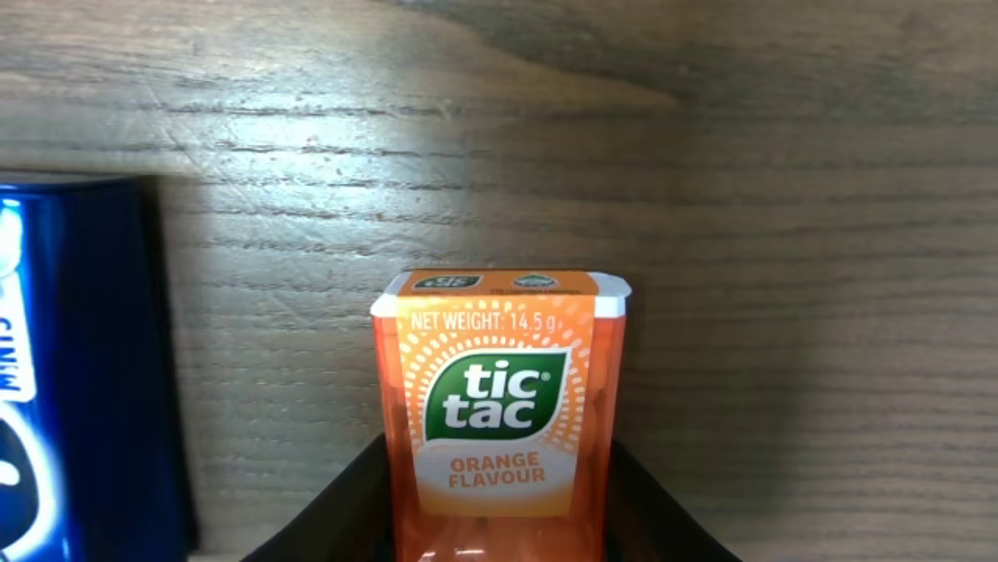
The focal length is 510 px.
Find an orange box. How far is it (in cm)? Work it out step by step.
Location: (501, 337)
Opposite edges: (385, 416), (613, 416)
Size in pixels = 613 - 385 = 228 px
Physical size: about 3.3 cm
Depth = focal length * physical size / size in pixels = 510 * 3.3 / 228 = 7.4 cm
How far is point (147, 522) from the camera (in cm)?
8.8
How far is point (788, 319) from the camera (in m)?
0.094
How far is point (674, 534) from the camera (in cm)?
6.2
